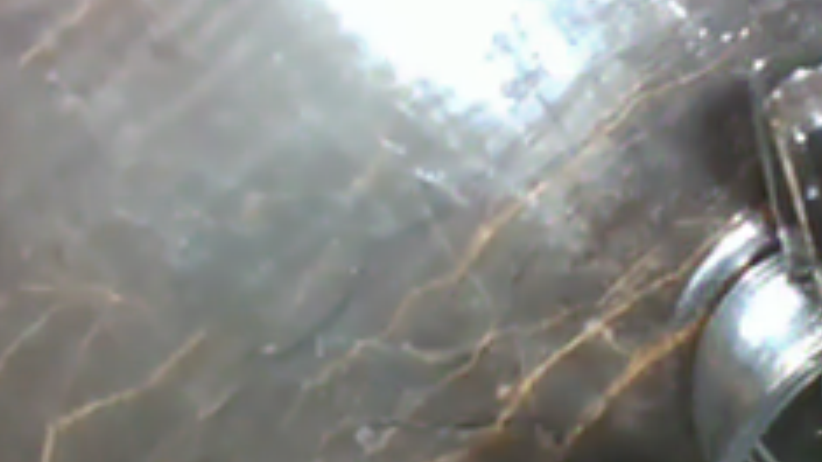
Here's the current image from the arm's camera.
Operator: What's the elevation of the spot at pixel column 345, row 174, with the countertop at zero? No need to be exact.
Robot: Relative to the countertop, the height of the spot at pixel column 345, row 174 is 0 centimeters.
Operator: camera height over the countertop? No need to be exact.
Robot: The camera is 35 centimeters above the countertop.
